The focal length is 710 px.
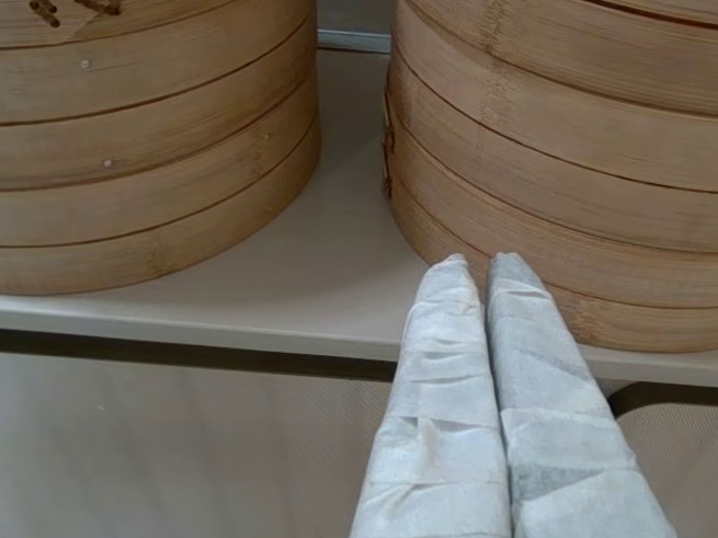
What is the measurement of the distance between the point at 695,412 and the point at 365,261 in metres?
0.178

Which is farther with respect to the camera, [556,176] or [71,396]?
[71,396]

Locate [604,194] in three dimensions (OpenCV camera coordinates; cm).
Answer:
(9.2, -2.8, 25.9)

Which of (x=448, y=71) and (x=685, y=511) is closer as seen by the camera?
(x=448, y=71)

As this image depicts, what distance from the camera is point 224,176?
13.96 inches

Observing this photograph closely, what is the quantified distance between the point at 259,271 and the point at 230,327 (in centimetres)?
3.9

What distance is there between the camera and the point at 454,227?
1.070 ft

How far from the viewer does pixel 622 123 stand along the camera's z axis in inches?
9.42

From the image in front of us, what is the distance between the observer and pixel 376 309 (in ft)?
1.125

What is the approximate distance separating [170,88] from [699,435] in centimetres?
29.4

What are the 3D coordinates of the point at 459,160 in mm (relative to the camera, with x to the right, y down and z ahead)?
(43, -45, 298)

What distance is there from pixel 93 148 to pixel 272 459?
0.194 meters

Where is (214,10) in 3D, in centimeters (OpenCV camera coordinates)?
(-5.8, -10.6, 30.0)

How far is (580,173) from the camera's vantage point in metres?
0.258

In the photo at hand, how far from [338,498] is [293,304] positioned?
14.7 centimetres

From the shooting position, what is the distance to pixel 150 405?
0.381 meters

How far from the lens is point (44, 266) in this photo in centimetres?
34.8

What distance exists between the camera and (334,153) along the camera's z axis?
1.420ft

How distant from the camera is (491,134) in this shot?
27.6 cm

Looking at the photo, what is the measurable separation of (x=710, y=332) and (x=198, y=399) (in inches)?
9.87
